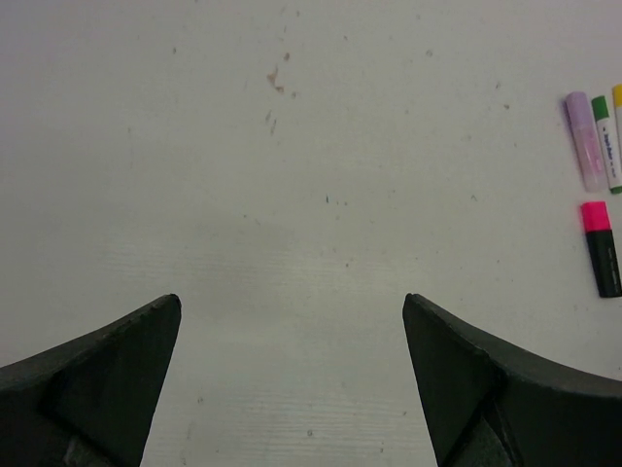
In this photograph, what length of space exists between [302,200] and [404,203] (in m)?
0.102

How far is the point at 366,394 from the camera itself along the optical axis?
32.6 centimetres

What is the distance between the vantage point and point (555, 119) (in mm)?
442

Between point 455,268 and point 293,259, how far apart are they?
0.530ft

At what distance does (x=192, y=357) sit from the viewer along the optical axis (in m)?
0.300

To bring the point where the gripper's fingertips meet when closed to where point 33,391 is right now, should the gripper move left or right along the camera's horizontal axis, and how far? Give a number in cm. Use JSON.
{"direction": "left", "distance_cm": 4.2}

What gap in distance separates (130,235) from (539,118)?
1.486ft

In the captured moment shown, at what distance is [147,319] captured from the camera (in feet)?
0.376

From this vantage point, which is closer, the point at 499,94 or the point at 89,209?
the point at 89,209

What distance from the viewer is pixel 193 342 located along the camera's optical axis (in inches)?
11.92

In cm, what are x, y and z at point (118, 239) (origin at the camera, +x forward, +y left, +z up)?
(30.5, 16.1, -0.3)

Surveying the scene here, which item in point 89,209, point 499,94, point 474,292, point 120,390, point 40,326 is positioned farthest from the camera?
point 499,94

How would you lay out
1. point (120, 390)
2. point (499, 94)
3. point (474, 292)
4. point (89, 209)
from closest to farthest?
point (120, 390)
point (89, 209)
point (474, 292)
point (499, 94)

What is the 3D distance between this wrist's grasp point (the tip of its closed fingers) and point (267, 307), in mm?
181

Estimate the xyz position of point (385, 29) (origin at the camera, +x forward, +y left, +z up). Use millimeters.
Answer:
(411, -75, 226)

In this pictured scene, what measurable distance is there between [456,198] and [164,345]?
0.333 metres

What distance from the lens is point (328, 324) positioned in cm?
33.1

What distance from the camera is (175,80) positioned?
34.4cm

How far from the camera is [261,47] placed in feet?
1.219

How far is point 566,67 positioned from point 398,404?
0.447 m

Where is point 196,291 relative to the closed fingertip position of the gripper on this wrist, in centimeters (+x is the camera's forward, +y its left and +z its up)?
(16.3, 9.1, -2.1)

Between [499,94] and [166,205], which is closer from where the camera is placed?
[166,205]

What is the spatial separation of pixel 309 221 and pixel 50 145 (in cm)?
22.4

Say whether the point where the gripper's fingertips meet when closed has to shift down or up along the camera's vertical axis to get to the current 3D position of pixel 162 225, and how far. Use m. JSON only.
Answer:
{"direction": "up", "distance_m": 0.034}

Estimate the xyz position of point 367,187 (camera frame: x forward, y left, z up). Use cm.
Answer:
(36.7, -4.9, 4.7)

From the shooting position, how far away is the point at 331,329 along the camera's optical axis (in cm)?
33.1

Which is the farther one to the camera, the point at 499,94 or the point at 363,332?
the point at 499,94
